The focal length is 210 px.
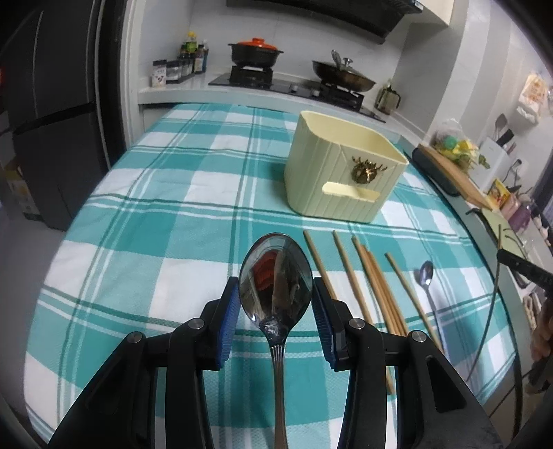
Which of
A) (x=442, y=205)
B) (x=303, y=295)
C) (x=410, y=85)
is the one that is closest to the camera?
(x=303, y=295)

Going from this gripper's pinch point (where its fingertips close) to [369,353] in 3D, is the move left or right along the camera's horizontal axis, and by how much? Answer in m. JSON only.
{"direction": "right", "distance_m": 0.034}

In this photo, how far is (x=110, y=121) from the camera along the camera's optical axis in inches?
20.25

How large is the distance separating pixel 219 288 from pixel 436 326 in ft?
0.988

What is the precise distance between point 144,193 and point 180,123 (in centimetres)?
29.7

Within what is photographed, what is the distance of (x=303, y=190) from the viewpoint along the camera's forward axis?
28.8 centimetres

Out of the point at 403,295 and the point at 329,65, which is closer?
the point at 403,295

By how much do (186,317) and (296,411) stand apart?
137mm

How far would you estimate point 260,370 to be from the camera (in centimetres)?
16.2

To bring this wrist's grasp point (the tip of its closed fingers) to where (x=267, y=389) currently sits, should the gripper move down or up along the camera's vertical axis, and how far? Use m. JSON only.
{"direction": "down", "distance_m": 0.108}

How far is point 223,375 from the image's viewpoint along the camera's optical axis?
5.98 inches

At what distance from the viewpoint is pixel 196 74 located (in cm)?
82.3

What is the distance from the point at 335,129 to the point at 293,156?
10.1 centimetres

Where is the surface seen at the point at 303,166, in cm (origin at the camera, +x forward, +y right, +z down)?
(27.1, 3.7, -8.1)

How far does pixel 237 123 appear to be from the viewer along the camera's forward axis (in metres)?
0.521

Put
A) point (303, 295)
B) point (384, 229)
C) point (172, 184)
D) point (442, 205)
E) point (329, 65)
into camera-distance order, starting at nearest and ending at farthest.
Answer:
point (303, 295), point (172, 184), point (384, 229), point (442, 205), point (329, 65)

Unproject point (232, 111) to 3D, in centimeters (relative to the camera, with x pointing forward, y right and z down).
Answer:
(58.0, -13.1, -36.4)

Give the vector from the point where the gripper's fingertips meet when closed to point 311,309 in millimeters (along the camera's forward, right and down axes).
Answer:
(84, 39, 52)

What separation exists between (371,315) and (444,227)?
361 millimetres

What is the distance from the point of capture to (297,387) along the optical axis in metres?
0.155

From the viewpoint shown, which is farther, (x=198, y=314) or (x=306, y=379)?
(x=198, y=314)

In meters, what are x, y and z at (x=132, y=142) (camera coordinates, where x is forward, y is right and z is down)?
(0.605, -0.520, -0.316)

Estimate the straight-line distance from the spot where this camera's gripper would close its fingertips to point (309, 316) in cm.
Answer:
10.5

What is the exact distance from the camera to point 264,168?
0.382m

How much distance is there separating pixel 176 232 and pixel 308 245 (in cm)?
17.0

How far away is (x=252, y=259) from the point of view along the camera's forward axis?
4.64 inches

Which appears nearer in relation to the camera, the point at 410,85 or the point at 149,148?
the point at 149,148
